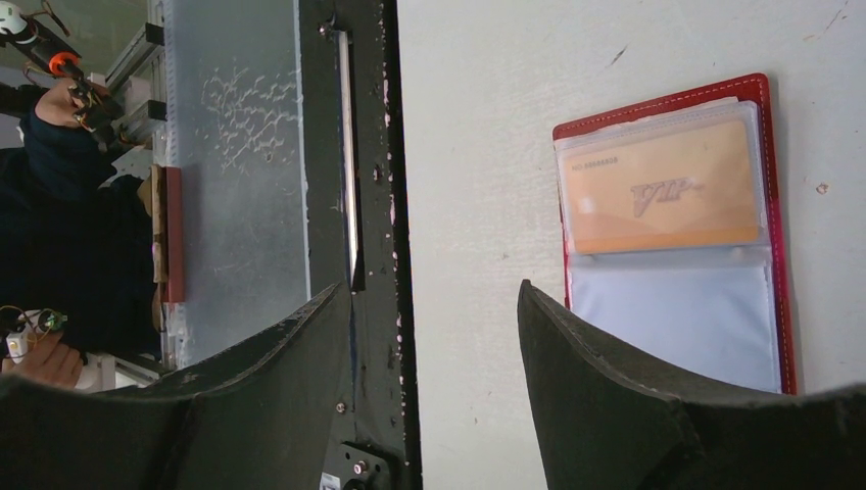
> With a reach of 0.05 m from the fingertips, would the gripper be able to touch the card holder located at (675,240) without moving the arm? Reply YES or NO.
NO
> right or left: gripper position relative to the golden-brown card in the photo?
left
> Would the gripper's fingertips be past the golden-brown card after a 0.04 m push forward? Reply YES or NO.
NO
